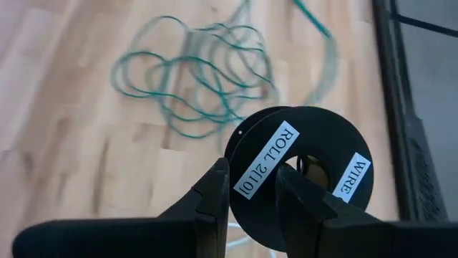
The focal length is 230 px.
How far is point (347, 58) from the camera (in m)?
0.422
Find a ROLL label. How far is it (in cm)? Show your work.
Pixel: (285, 135)
Endpoints: (241, 194), (292, 127)
Size in the image = √((292 - 241)² + (194 - 127)²) = 84 px
Real size ≈ 3.8 cm
Distance from the camera = focal length × real size / size in the image = 230 × 3.8 / 84 = 10.4 cm
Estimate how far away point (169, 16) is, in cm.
37.5
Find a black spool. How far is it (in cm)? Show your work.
Pixel: (330, 140)
Endpoints: (234, 216), (335, 113)
Size in the image = √((335 - 234)² + (216 - 113)²) = 144 px
Real size ≈ 6.6 cm
Distance from the camera = focal length × real size / size in the image = 230 × 6.6 / 144 = 10.5 cm
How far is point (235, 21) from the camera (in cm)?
39.7
